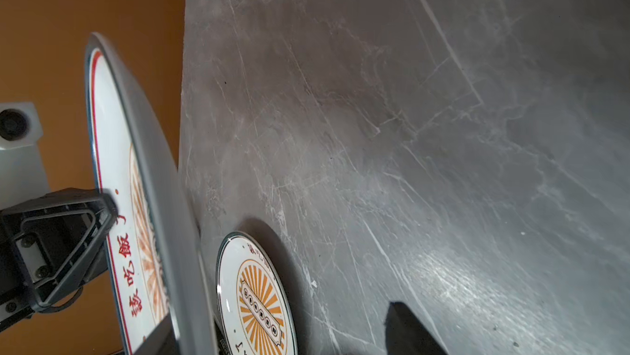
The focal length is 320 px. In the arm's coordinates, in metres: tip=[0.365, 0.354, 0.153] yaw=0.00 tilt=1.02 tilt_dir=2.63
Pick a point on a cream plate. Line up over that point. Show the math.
Cream plate: pixel (253, 304)
Spot straight below the gripper: (486, 229)
Offset right in the picture ≈ -0.250 m
Offset up in the picture ≈ -0.147 m
Picture right, in the arm's axes = (cos(yaw), sin(yaw)) = (cos(0.00), sin(0.00)) = (1.000, 0.000)
Picture up, in the arm's axes = (-sin(yaw), cos(yaw)) = (0.000, 1.000)
Move = offset right · picture right + offset up · picture up = -0.250 · (1.000, 0.000) + (-0.147) · (0.000, 1.000) = (-0.250, -0.147) m
Goal = tip + move = (0.365, 0.354) + (-0.250, -0.147) = (0.115, 0.207) m
Distance to move = √((-0.250)² + (-0.147)²) = 0.290 m
Already lined up (within 0.02 m)? 0.290 ≥ 0.02, so no
